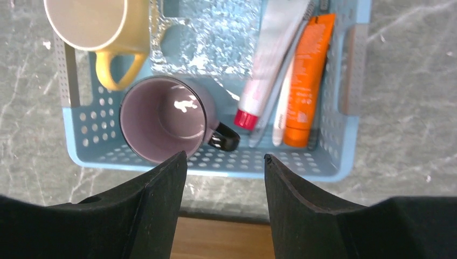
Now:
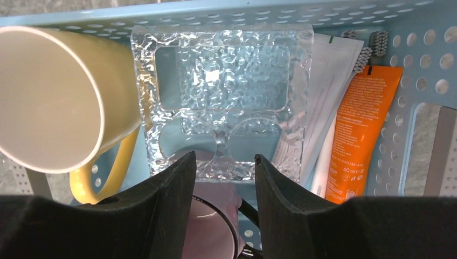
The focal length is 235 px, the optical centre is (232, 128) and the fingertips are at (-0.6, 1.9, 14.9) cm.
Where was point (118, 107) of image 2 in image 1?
[136, 14]
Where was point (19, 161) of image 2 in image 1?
[58, 32]
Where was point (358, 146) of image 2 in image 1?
[306, 74]
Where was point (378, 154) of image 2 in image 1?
[324, 86]
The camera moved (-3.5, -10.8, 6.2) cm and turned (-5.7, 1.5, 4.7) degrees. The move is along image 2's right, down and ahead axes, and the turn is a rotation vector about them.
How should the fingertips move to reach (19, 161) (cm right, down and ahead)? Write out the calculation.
In image 1: (58, 32)
Lens distortion: small
Corrected for the turn = (58, 32) rotated by (5.7, -1.5, -4.7) degrees = (31, 17)
Disparity in y = 17 - 161 = -144 px
Pixels from centre = 17 - 128 = -111 px
Depth = (focal length * move down - pixels from centre * move ahead) / disparity = (235 * (-10.8) - (-111) * 6.2) / (-144) = (-2538 - (-688.2)) / (-144) = -1849.8 / (-144) = 12.8 cm
Right of the camera: about -11.8 cm
Down from the camera: about 1.8 cm
From the fingertips = (right, down, depth) - fingertips = (-11.8, 1.8, 12.8) - (-0.6, 1.9, 14.9) = (-11.2, -0.1, -2.1) cm
Between the fingers? no
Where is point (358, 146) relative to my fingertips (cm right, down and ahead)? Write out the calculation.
In image 1: (306, 74)
Lens distortion: small
Corrected for the turn = (306, 74) rotated by (5.7, -1.5, -4.7) degrees = (296, 43)
Disparity in y = 43 - 146 = -103 px
Pixels from centre = 43 - 128 = -85 px
Depth = (focal length * move down - pixels from centre * move ahead) / disparity = (235 * (-10.8) - (-85) * 6.2) / (-103) = (-2538 - (-527)) / (-103) = -2011 / (-103) = 19.5 cm
Right of the camera = (x - centre x) * depth / focal length = (358 - 232) * 19.5 / 235 = 10.5 cm
Down from the camera = (y - centre y) * depth / focal length = (146 - 128) * 19.5 / 235 = 1.5 cm
From the fingertips = (right, down, depth) - fingertips = (10.5, 1.5, 19.5) - (-0.6, 1.9, 14.9) = (11.1, -0.4, 4.6) cm
Between the fingers? no
